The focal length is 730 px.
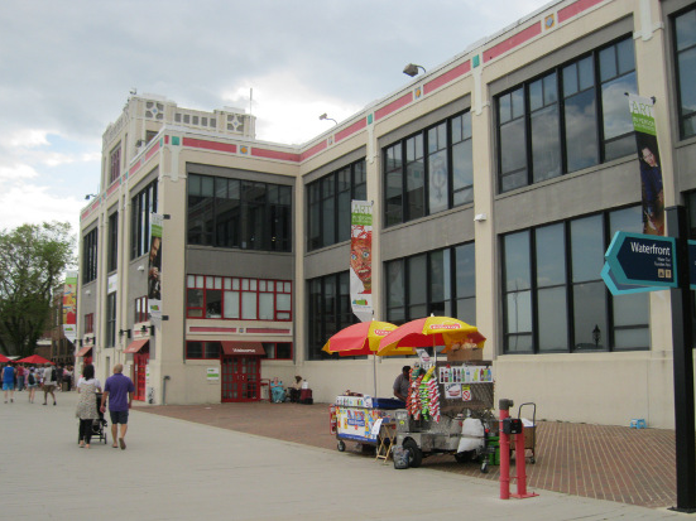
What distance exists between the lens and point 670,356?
55.2ft

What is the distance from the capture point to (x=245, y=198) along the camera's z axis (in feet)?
113

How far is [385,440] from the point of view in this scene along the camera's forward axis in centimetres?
1362

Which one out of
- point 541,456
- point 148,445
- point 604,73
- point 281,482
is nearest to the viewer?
point 281,482

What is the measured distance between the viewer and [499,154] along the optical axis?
22745 millimetres

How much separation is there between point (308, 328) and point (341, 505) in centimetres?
2503

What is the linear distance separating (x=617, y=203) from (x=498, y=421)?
8.63m

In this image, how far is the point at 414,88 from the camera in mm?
26833

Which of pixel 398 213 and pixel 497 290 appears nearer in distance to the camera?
pixel 497 290

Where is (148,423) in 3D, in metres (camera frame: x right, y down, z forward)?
(-6.01, 4.91, 21.98)

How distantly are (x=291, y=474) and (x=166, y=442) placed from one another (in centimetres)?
604

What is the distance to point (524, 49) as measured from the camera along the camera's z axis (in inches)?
854

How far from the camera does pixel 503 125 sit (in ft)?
74.3

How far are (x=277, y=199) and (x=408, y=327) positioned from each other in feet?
71.1

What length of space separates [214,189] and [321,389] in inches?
409

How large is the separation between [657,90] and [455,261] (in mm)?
9110

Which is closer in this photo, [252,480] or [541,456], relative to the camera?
[252,480]

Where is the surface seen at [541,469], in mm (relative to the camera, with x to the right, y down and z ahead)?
(3117, 3381, 11700)

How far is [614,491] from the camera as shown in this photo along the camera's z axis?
31.7ft

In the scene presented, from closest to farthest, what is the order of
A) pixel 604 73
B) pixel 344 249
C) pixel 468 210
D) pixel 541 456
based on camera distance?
pixel 541 456, pixel 604 73, pixel 468 210, pixel 344 249

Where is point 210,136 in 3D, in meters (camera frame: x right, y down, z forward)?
(-6.40, -5.76, 33.92)

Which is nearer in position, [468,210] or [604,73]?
[604,73]

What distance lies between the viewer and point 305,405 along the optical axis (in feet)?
101
